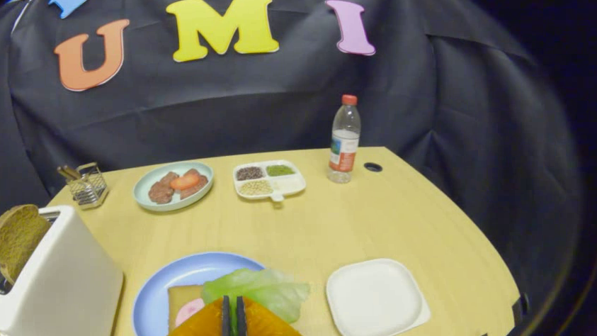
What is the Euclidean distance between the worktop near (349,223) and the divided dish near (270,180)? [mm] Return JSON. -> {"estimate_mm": 221}
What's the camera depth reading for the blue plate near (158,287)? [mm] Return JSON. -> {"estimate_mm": 230}
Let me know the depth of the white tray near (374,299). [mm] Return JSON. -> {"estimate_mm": 258}
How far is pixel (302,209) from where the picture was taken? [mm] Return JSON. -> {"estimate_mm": 467}
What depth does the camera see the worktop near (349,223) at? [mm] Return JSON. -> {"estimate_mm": 432}
